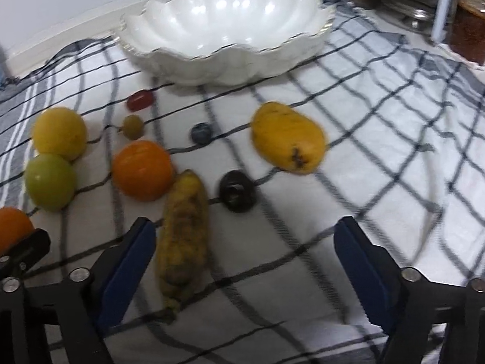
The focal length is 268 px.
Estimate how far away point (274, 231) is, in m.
0.170
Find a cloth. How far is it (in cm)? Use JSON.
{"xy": [371, 126], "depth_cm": 23.8}
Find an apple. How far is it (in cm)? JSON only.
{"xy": [50, 180], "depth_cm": 16.7}
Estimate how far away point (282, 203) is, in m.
0.186
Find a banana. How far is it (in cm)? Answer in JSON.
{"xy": [185, 230], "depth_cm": 14.8}
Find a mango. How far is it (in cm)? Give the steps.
Position in the image: (288, 137)
Edges: (272, 165), (301, 113)
Size in pixels = √((301 − 272)² + (165 − 113)²) = 60 px
Physical size ≈ 4.5 cm
Depth = focal length × physical size ÷ size in pixels = 268 × 4.5 ÷ 60 = 20.1 cm
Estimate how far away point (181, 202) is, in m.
0.161
